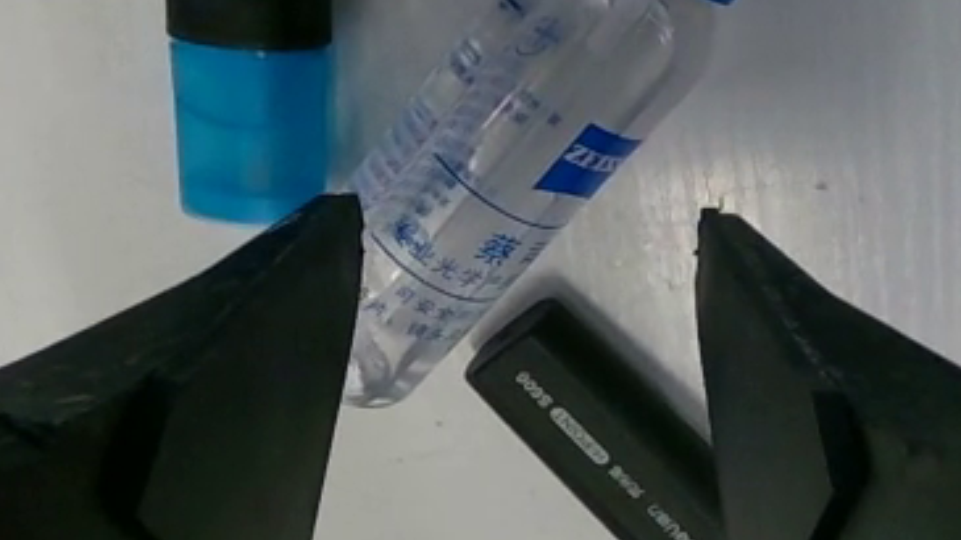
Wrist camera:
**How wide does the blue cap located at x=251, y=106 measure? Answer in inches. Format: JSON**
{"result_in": 1.0}

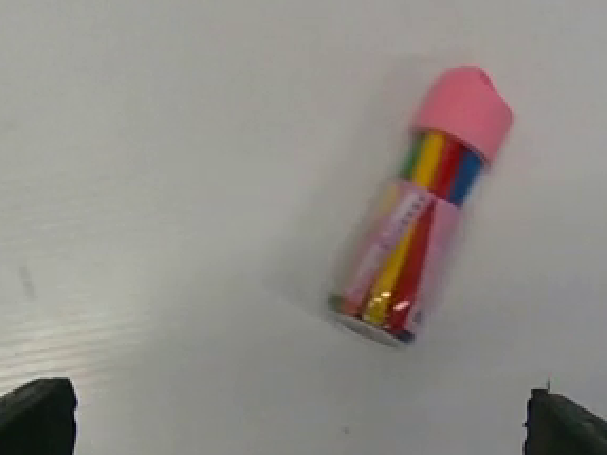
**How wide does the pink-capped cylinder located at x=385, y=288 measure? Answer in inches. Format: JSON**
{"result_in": 1.4}

